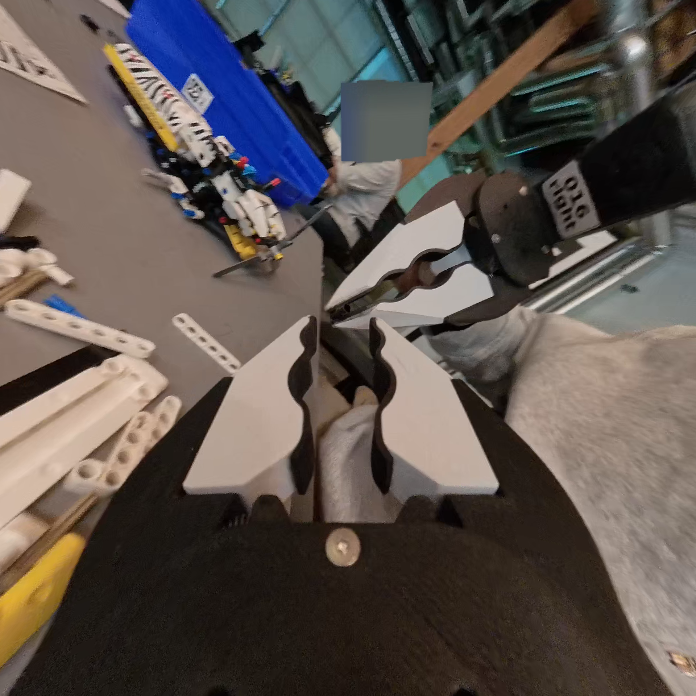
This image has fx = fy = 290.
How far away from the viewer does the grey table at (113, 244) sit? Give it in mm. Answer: Looks like 168 mm.
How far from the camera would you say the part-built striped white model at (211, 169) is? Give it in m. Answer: The depth is 0.238 m.
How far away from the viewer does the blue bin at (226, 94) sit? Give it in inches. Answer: Depth: 16.0 in.
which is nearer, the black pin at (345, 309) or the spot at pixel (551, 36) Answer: the black pin at (345, 309)
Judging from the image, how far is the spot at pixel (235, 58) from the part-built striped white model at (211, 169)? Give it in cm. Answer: About 28.2 cm.
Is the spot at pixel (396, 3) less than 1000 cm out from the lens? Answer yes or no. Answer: yes
